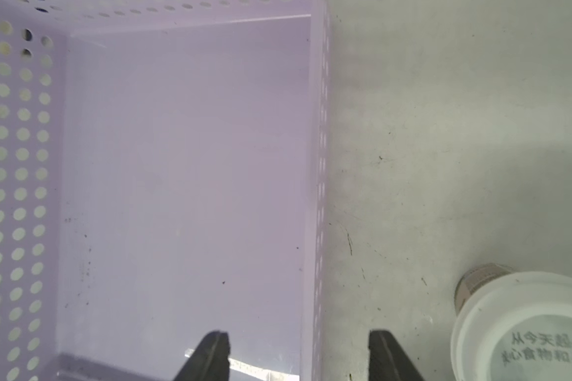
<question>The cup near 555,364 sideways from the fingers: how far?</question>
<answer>Right by 10.8 cm</answer>
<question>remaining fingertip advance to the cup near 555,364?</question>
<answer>2.7 cm</answer>
